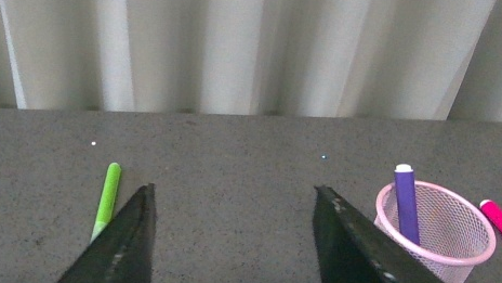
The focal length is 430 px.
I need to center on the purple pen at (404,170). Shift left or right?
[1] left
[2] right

2

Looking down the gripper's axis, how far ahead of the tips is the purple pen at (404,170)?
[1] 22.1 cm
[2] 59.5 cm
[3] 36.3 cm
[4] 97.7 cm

1

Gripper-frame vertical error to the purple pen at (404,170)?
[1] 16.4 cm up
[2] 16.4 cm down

2

